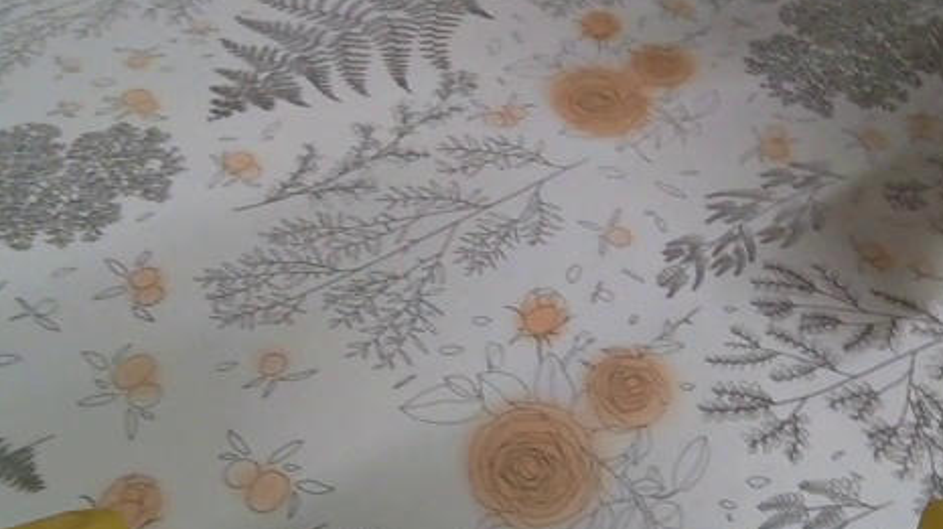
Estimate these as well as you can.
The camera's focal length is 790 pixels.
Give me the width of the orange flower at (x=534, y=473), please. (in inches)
1.6 in.
